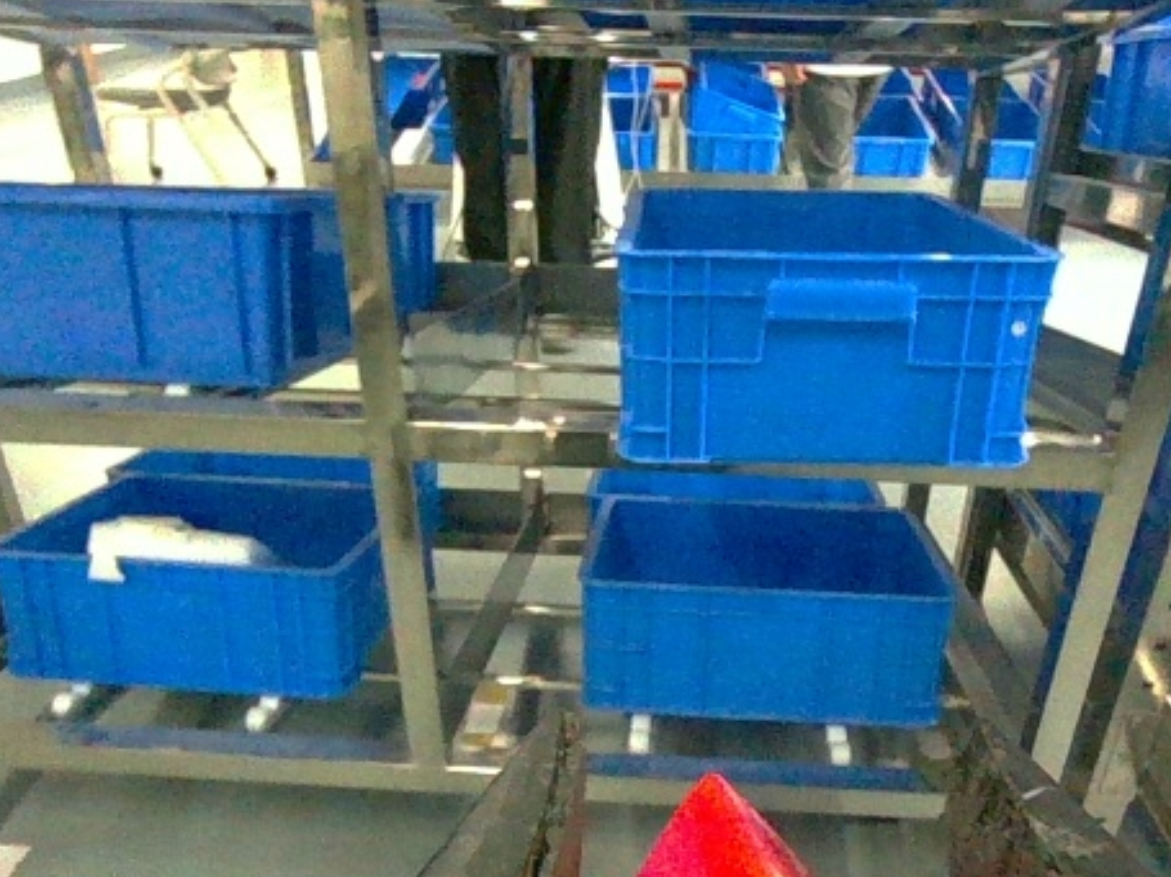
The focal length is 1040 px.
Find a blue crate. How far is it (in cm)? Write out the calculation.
Position in the image: (786, 613)
Edge pixels: (586, 605), (951, 619)
Size in pixels = √((951 - 586)² + (619 - 605)²) = 365 px
Physical size ≈ 40.6 cm
Depth = focal length × physical size / size in pixels = 1040 × 40.6 / 365 = 115.7 cm
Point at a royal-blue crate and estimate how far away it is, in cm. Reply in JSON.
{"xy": [284, 631], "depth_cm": 118.2}
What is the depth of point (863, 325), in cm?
75.0
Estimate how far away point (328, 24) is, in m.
0.761
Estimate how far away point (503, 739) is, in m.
1.366
